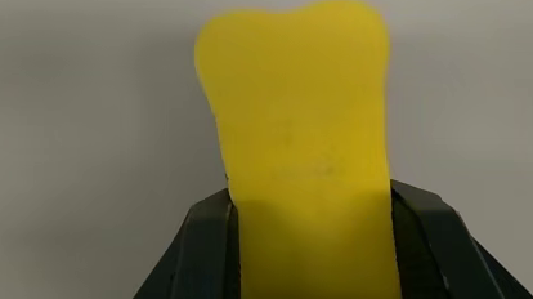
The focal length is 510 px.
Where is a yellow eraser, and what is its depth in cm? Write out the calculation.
Position in the image: (290, 80)
Edges: (231, 194), (388, 176)
Apparent size = √((388 - 231)² + (194 - 176)²) = 158 px
Physical size ≈ 2.7 cm
Depth = focal length · physical size / apparent size = 510 · 2.7 / 158 = 8.7 cm
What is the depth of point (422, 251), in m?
0.073
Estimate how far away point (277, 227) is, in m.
0.085
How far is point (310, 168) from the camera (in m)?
0.086
